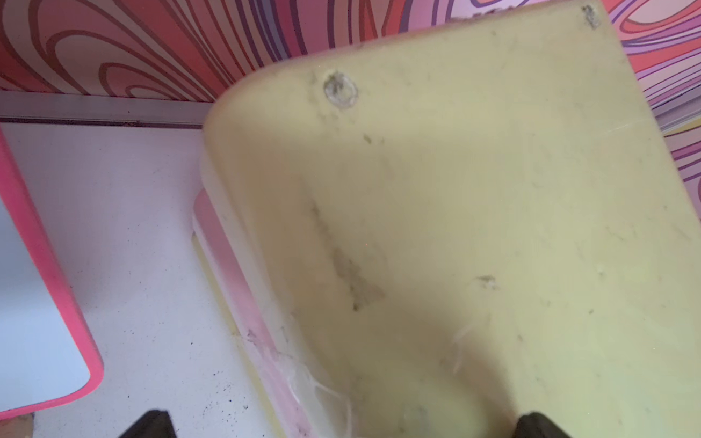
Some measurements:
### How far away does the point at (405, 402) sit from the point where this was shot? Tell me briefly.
From the lens, the point at (405, 402) is about 3.5 inches away.

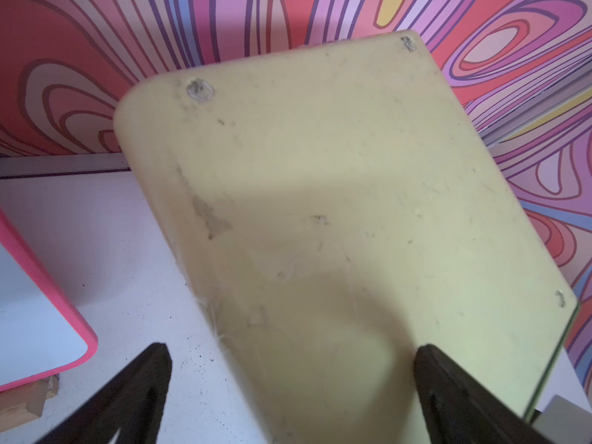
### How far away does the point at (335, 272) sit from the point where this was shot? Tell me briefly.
From the lens, the point at (335, 272) is about 3.7 inches away.

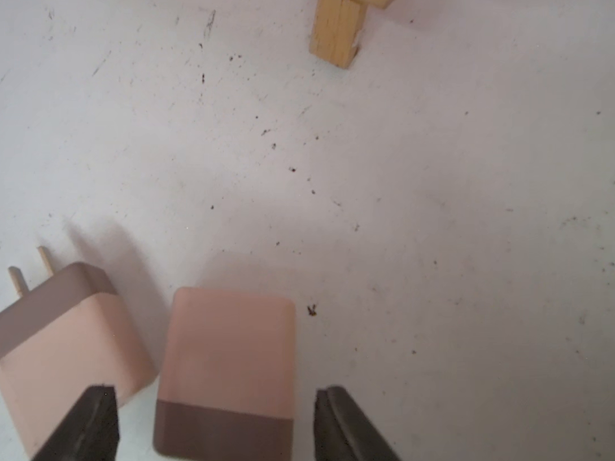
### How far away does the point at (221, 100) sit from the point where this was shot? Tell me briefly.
From the lens, the point at (221, 100) is about 6.3 inches away.

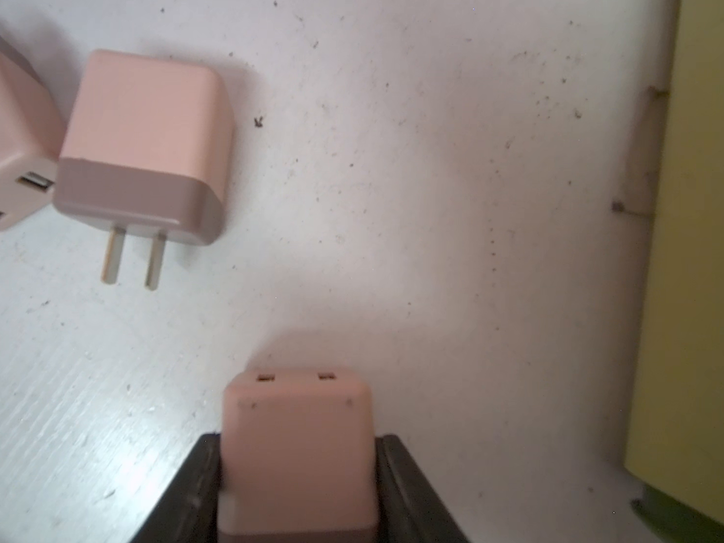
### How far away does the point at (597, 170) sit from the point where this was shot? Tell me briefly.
From the lens, the point at (597, 170) is about 5.1 inches away.

